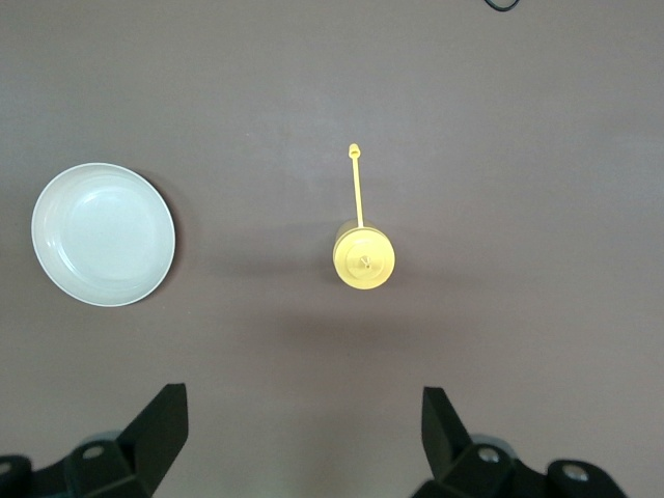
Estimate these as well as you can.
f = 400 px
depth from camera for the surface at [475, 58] 529 mm
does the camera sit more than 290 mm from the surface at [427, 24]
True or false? true
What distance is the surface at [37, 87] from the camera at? 544 mm
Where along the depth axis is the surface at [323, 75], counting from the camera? 535 mm
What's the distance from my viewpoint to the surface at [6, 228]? 571 mm
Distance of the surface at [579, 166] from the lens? 545 mm
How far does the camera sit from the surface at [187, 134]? 549 mm
